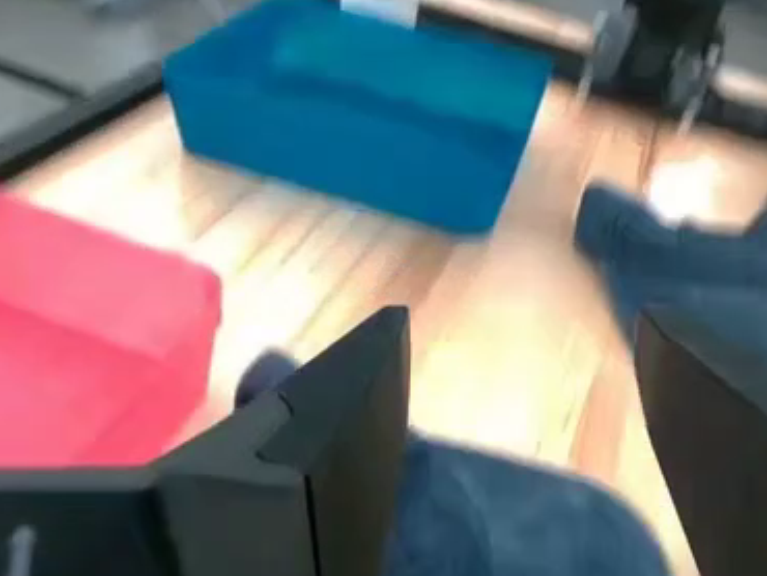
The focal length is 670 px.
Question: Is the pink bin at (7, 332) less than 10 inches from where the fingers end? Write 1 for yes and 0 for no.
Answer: 0

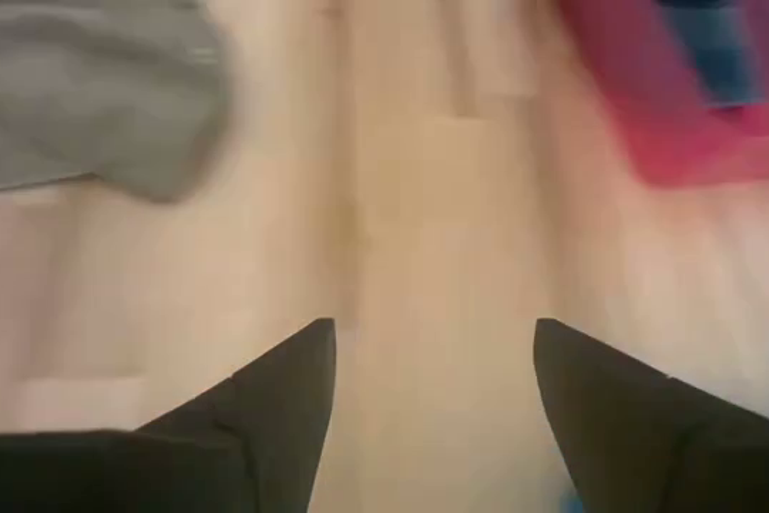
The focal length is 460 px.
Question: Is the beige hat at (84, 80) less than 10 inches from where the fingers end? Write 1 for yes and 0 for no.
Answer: 1

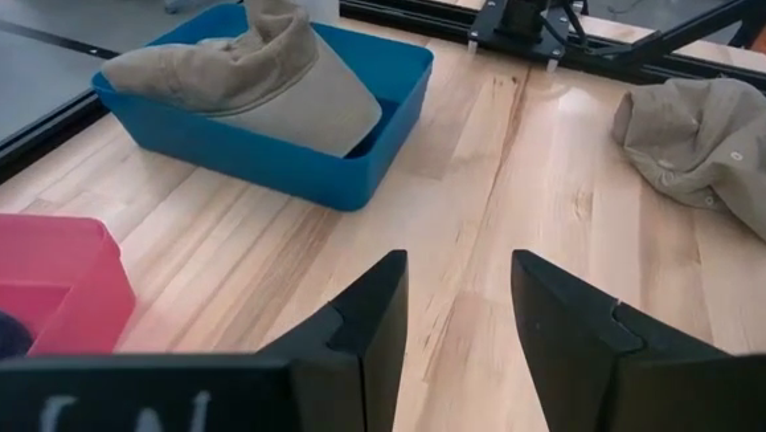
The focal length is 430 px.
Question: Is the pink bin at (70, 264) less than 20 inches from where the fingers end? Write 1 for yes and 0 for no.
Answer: 1

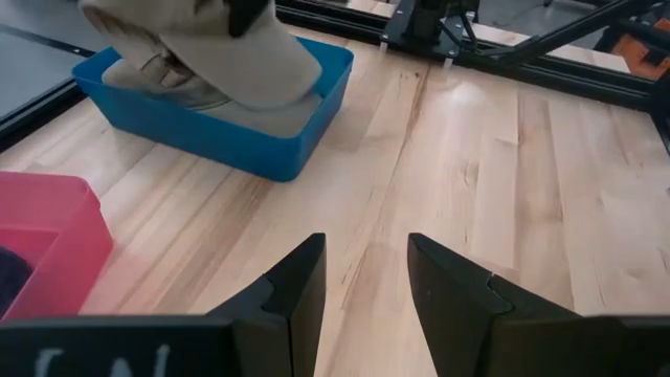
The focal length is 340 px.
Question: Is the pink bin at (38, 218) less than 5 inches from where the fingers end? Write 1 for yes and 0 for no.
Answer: 0

